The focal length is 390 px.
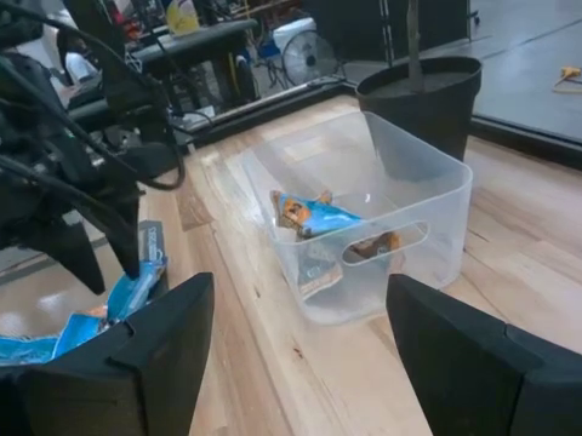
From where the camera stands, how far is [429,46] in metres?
4.548

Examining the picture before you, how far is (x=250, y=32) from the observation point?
1.239 meters

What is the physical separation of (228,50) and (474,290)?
1.169 m

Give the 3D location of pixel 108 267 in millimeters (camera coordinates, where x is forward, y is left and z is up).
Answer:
(434, 209, -56)

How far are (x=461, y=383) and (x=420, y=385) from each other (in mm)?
17

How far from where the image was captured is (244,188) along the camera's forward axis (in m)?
0.522

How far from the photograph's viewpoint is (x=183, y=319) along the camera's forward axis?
0.075m

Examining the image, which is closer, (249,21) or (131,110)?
(131,110)

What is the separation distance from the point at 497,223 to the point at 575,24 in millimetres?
4909

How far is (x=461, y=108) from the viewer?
0.386 m

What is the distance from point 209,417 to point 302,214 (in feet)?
0.580

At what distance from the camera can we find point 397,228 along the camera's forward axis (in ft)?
0.821

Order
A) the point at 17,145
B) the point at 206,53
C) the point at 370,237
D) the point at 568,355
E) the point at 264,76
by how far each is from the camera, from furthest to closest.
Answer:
the point at 264,76 → the point at 206,53 → the point at 17,145 → the point at 370,237 → the point at 568,355

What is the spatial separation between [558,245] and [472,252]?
5.8 cm

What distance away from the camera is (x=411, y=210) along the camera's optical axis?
9.67 inches

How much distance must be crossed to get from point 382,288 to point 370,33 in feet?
12.809

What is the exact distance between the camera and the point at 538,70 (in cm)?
328.9

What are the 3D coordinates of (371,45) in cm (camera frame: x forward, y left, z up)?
(374.2, -75.0, 162.5)

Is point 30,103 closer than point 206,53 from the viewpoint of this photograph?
Yes

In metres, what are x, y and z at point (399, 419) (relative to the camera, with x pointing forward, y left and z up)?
(0.220, -0.060, -0.112)

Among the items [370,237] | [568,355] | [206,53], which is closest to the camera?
[568,355]

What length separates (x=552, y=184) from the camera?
36.9 centimetres

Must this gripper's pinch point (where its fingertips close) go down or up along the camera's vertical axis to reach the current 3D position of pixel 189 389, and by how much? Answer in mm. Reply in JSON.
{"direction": "down", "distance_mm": 17}

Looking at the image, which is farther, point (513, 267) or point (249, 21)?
point (249, 21)

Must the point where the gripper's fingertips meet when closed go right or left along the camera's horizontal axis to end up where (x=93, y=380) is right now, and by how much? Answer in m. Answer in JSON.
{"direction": "left", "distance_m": 0.026}

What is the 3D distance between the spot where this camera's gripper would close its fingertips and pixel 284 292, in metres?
0.225

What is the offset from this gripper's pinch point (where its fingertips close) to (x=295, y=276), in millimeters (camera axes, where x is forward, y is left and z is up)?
(163, 0, -22)
